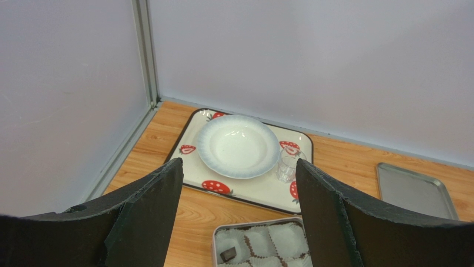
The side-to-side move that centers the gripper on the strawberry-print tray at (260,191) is 4.7 centimetres to the right.
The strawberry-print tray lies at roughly 56.0 centimetres from the camera.
